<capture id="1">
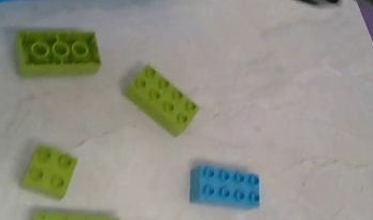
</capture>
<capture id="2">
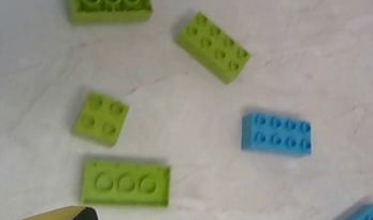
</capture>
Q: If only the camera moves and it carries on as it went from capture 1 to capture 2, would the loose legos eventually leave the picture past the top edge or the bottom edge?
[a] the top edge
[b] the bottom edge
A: a
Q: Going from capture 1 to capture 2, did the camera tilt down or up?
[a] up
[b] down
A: b
